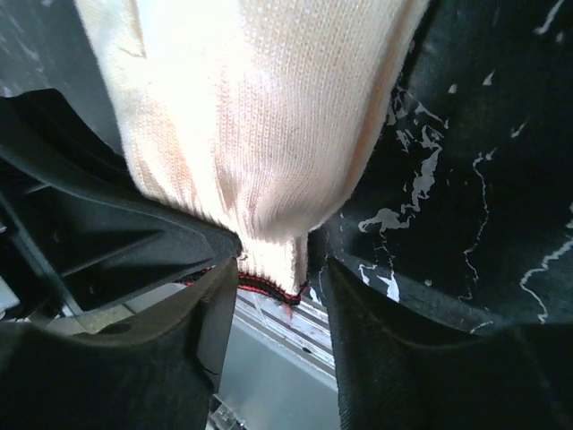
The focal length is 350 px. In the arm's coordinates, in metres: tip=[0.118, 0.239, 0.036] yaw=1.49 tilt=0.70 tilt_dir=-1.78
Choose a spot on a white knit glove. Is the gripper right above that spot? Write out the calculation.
White knit glove: at (249, 103)
Going straight down, the gripper lands at: (286, 259)
Error right in the image ~ -0.011 m
Error up in the image ~ 0.070 m
Image right, in the arm's axes = (cos(yaw), sin(yaw)) = (cos(1.49), sin(1.49)) = (0.081, 0.997)
Image up, in the arm's axes = (-sin(yaw), cos(yaw)) = (-0.997, 0.081)
Move = error right * image right + error up * image up = -0.011 * (0.081, 0.997) + 0.070 * (-0.997, 0.081) = (-0.071, -0.005) m
New position = tip + move = (0.118, 0.239) + (-0.071, -0.005) = (0.047, 0.234) m
Distance to move = sqrt((-0.071)**2 + (-0.005)**2) = 0.071 m
Lined up (within 0.02 m)? 0.071 >= 0.02, so no
